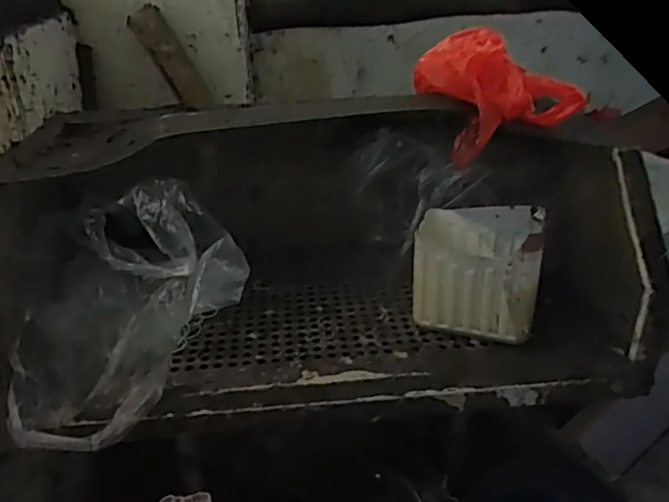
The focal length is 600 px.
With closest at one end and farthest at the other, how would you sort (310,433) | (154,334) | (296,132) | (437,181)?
1. (154,334)
2. (437,181)
3. (296,132)
4. (310,433)

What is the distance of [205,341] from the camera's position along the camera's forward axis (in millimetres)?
1027

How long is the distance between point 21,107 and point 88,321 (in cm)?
66.0

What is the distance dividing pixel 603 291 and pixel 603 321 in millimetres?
53

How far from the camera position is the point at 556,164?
3.471 ft

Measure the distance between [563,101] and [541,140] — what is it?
14.7 centimetres

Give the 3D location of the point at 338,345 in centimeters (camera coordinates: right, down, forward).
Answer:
(0.7, 15.8, 101.3)

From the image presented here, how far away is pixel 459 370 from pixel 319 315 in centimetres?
28.5

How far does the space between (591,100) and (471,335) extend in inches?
59.82

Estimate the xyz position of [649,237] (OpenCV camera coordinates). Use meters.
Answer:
(0.443, -0.019, 0.848)

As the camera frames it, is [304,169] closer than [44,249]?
No

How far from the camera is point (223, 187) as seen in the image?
1.253 metres

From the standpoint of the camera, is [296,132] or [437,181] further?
[296,132]

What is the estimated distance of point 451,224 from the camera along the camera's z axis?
102.8cm

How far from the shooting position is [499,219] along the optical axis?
1.016 metres

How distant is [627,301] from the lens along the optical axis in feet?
2.977

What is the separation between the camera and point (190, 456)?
1276mm

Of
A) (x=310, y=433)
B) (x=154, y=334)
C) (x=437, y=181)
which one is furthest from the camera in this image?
(x=310, y=433)

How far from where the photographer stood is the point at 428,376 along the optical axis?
91.9cm

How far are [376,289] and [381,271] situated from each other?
0.122ft

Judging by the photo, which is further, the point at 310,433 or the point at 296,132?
the point at 310,433

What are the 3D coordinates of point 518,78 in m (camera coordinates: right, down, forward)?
(0.294, -0.276, 0.968)

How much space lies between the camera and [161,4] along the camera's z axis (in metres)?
1.739
